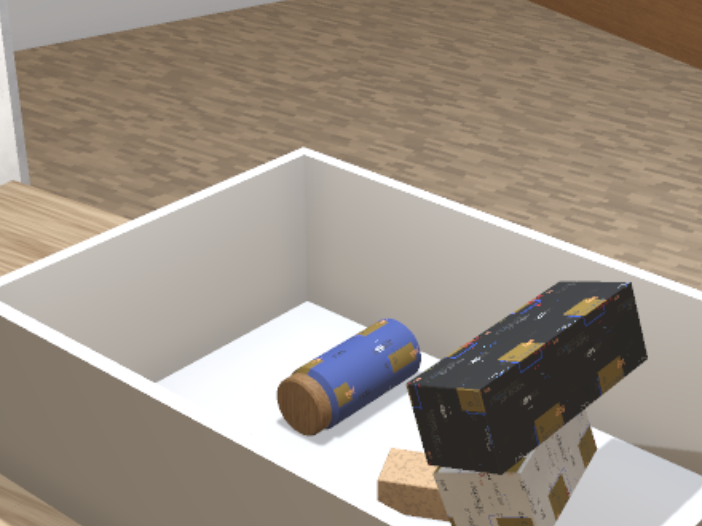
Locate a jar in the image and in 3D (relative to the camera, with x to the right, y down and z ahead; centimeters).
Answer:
(348, 376), at (-0.2, 10.1, 123.9)

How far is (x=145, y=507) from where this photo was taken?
1067 mm

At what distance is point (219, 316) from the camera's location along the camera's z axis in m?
1.37

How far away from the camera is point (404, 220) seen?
132.5 centimetres

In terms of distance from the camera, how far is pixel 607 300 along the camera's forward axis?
1067 mm

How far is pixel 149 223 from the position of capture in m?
1.25

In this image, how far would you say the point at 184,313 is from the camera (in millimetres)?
1327

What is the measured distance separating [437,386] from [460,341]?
348mm

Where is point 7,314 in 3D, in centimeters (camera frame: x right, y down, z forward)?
(-26.9, 4.1, 111.0)

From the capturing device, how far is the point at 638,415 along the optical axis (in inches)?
47.78

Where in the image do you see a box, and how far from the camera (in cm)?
(527, 375), 99.7 cm

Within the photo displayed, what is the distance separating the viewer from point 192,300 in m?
1.33

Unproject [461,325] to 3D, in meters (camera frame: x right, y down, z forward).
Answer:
(0.106, 0.060, 1.323)

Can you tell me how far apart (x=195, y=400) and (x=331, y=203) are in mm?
240
